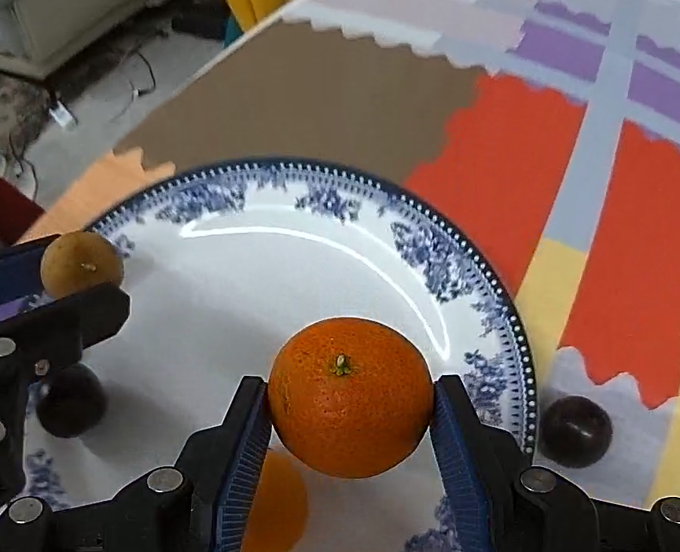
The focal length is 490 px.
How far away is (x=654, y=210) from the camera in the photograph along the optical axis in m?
0.22

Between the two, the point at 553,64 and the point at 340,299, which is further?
the point at 553,64

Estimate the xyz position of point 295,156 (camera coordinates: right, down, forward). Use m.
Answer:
(-0.022, -0.057, 0.228)

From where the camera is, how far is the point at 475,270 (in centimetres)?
19.1

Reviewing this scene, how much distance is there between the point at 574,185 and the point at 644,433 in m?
0.13

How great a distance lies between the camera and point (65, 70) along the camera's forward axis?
1638mm

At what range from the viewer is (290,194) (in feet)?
0.72

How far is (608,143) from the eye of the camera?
0.811ft

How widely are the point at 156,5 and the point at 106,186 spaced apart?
1881 mm

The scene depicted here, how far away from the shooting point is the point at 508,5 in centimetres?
34.2

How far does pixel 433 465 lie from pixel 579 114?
0.23 meters

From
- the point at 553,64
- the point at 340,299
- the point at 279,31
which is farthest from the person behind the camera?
the point at 279,31

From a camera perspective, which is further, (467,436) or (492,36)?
(492,36)

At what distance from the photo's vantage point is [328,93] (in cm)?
28.0

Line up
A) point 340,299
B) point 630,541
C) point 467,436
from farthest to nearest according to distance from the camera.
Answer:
point 340,299, point 467,436, point 630,541

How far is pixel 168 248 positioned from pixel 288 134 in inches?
3.74

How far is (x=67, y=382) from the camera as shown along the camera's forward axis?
0.16m

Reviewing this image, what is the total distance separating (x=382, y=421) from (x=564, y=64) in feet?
0.99

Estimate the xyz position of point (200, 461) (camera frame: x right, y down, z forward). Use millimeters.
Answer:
(-26, 35, 83)

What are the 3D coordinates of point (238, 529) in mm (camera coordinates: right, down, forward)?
(-19, 47, 80)

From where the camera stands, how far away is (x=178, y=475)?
0.08 m

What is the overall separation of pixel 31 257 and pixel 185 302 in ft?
0.24

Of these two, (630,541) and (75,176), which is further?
(75,176)
